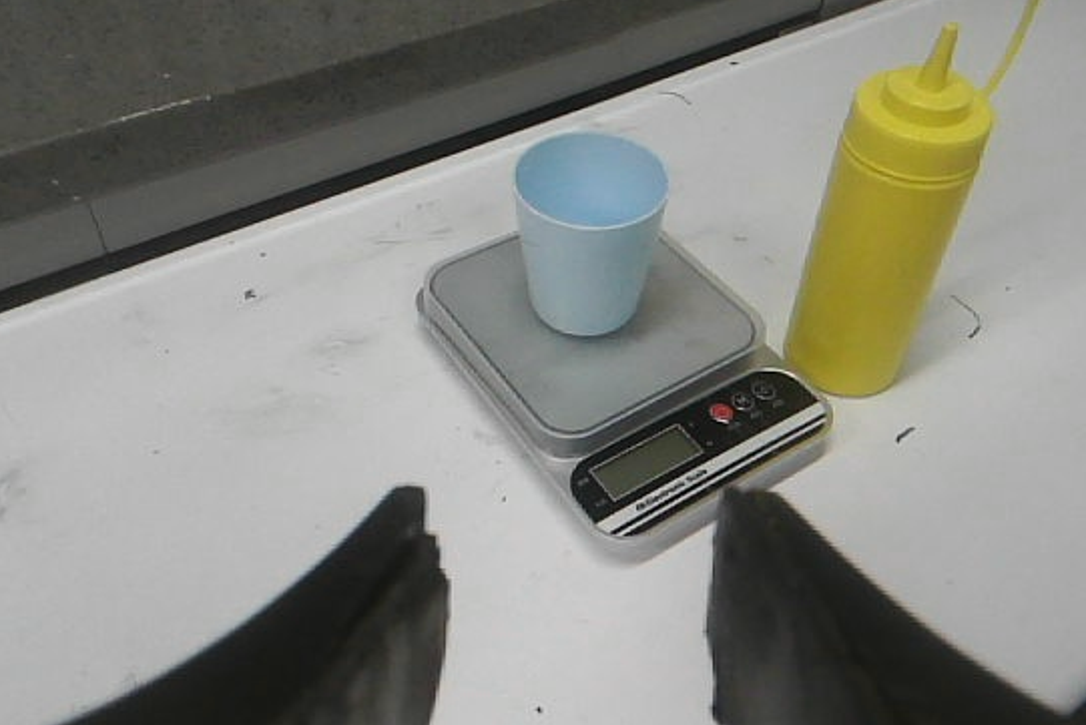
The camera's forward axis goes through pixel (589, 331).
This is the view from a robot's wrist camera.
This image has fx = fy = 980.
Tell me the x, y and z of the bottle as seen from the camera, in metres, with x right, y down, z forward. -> (0.139, -0.084, 0.422)
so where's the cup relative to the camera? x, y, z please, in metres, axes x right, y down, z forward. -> (0.001, -0.072, 0.501)
